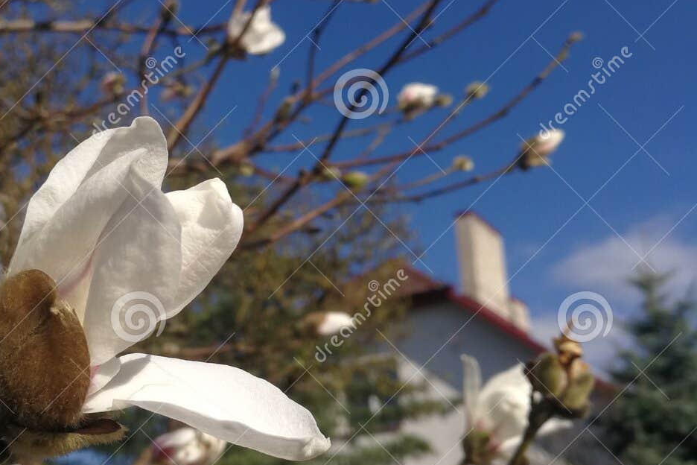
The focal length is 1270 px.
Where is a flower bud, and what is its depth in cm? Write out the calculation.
Pixel: (34, 355)
Edge pixels: (20, 272), (47, 428)
Apparent span = sqrt((47 - 20)**2 + (428 - 272)**2) = 158 px
Actual span ~ 3.4 cm
Distance from the camera = focal length * actual span / apparent span = 1270 * 3.4 / 158 = 27.3 cm
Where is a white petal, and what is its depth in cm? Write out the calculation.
Pixel: (214, 402)
Edge pixels: (116, 378), (330, 443)
Apparent span = sqrt((330 - 116)**2 + (443 - 378)**2) = 224 px
Actual span ~ 4.8 cm
Distance from the camera = focal length * actual span / apparent span = 1270 * 4.8 / 224 = 27.2 cm
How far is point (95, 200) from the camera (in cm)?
28.1
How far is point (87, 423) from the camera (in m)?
0.28
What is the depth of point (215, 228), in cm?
29.2
